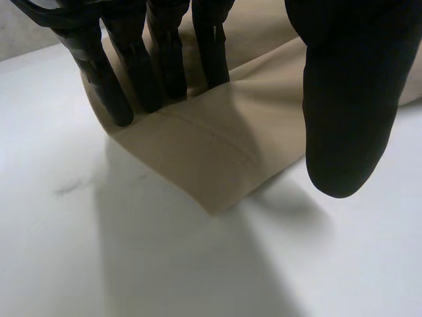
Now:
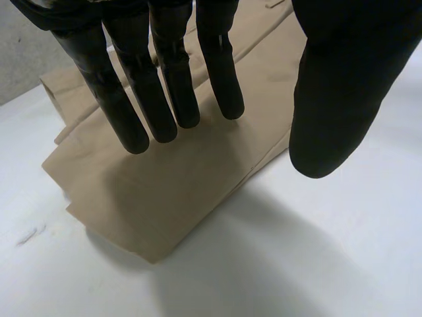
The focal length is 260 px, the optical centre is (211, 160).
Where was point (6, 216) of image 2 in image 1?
[51, 154]
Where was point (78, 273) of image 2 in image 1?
[127, 260]
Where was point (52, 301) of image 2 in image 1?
[86, 287]
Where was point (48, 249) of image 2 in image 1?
[92, 212]
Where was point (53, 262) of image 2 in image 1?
[95, 231]
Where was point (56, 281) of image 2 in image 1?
[95, 260]
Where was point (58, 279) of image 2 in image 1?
[98, 257]
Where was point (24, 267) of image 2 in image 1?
[59, 224]
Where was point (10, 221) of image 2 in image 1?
[53, 161]
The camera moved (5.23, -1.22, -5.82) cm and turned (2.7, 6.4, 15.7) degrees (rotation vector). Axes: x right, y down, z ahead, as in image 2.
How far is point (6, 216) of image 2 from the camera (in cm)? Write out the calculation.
Match in image 1: (51, 154)
Lens distortion: small
Without the rotation = (51, 154) rotated by (-2.7, -6.4, -15.7) degrees = (14, 218)
Shift in x = 14 − 6 = 8 px, too small to triangulate
Depth ≈ 25.2 cm
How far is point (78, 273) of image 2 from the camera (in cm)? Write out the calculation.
Match in image 1: (127, 260)
Lens distortion: small
Without the rotation = (127, 260) rotated by (-2.7, -6.4, -15.7) degrees = (126, 303)
Shift in x = 126 − 78 = 48 px
Pixels from centre = 126 − 211 = -85 px
Depth = (focal length × move right − pixels from centre × move ahead) / shift = (260 × 5.23 − (-85) × (-5.82)) / 48 = (1359.8 − 494.7) / 48 = 865.1 / 48 = 18.0 cm
